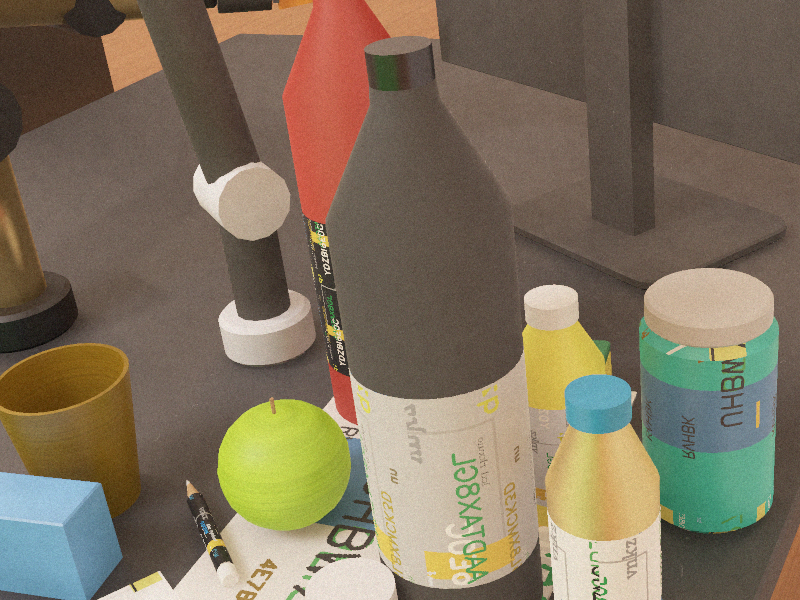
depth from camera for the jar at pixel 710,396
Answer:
618 mm
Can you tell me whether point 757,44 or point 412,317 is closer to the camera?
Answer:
point 412,317
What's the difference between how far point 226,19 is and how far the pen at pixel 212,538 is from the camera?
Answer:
4449 mm
